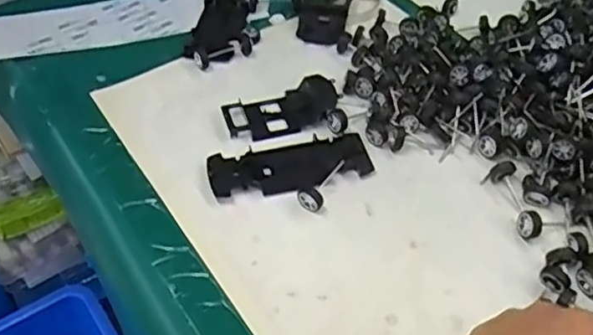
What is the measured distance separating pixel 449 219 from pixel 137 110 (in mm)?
278

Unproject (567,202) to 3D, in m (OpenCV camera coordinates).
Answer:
(0.196, 0.025, 0.463)

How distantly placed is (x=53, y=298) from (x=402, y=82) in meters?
0.646

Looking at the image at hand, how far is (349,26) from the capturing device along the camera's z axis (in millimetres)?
622

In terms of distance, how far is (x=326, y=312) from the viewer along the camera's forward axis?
41.4 centimetres

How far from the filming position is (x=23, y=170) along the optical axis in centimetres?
82.6

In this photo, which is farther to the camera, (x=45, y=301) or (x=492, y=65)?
(x=45, y=301)

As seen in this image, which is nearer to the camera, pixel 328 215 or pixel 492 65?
pixel 328 215

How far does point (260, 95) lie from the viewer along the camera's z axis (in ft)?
1.826

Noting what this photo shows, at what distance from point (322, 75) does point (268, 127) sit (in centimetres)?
6.8

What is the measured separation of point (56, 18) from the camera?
0.643 m

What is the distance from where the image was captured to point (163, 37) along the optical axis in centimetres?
63.6

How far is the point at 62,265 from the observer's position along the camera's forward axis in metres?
0.987

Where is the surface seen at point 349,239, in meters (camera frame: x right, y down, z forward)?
(0.037, 0.051, 0.455)

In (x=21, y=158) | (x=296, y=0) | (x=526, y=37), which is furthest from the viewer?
(x=21, y=158)

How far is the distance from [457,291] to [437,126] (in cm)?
14.5

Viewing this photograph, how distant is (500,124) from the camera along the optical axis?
0.511m

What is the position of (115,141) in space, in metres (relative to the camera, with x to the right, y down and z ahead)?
(-0.150, -0.022, 0.529)

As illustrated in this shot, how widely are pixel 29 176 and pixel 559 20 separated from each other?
656 mm

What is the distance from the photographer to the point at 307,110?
544mm

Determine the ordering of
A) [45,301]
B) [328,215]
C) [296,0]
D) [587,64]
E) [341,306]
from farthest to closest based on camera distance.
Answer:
[45,301], [296,0], [587,64], [328,215], [341,306]

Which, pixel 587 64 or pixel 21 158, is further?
pixel 21 158

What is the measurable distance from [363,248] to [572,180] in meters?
0.163
